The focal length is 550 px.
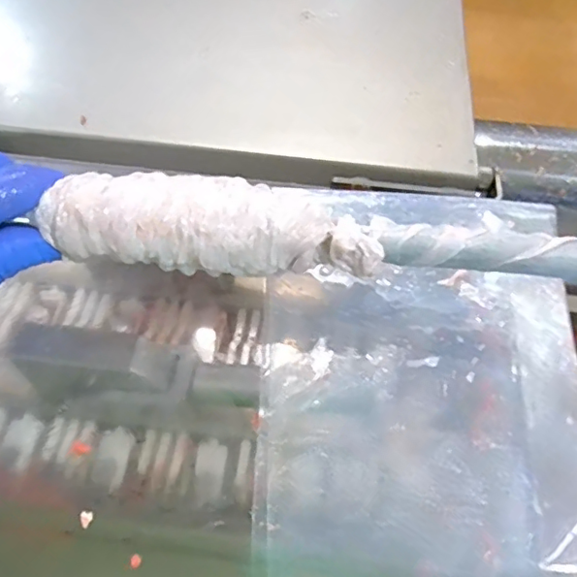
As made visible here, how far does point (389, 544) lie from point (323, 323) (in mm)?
108

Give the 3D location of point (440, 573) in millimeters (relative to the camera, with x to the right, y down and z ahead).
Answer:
(66, 123, 242)

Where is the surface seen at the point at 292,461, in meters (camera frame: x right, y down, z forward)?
(0.002, 0.080, 0.256)

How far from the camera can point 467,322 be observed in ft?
0.986

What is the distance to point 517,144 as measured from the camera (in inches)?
18.44

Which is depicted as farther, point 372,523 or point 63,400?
point 63,400

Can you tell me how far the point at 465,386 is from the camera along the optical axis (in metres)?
0.280

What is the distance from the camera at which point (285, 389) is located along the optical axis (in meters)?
0.272

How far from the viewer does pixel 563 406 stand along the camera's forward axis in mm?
296

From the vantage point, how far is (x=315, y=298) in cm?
30.1

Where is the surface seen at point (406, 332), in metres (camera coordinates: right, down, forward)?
(0.062, 0.023, 0.292)

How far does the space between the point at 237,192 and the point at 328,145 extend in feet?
0.708

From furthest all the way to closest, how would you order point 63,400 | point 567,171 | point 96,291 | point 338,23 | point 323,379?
point 338,23 → point 567,171 → point 96,291 → point 63,400 → point 323,379

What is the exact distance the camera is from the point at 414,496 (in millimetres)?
250

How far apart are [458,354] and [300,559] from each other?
0.126 m

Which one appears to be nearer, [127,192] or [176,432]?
[127,192]

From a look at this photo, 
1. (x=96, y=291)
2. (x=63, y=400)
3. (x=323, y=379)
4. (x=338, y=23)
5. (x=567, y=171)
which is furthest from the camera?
(x=338, y=23)

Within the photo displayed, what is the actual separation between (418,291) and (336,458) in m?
0.105

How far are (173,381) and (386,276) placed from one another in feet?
0.451

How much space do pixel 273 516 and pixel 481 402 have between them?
0.116 m

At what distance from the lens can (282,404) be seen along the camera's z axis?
0.268m

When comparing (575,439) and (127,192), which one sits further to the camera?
(575,439)

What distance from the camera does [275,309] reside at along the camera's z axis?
0.961 ft
